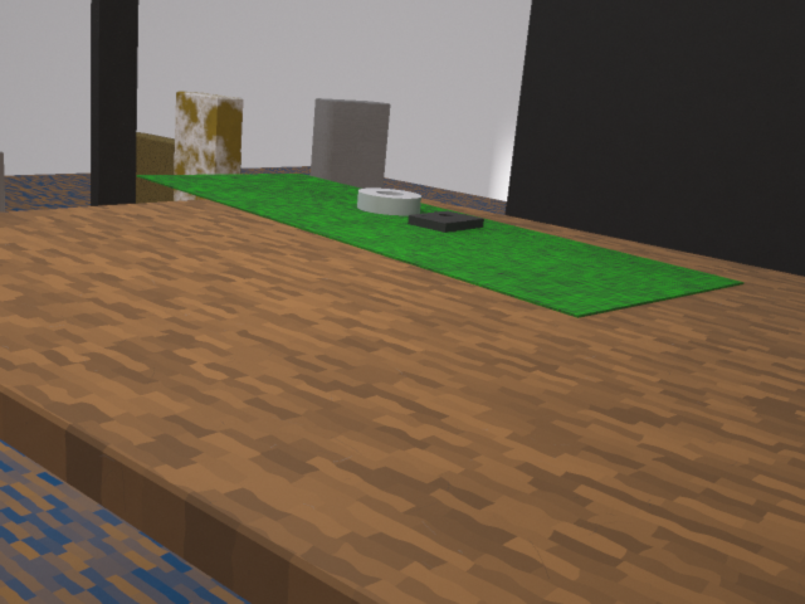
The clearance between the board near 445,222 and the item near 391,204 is 3.5 cm.
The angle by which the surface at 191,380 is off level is 0 deg.
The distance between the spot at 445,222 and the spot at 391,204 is 9.3 cm.
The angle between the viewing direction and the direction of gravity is 75 deg.
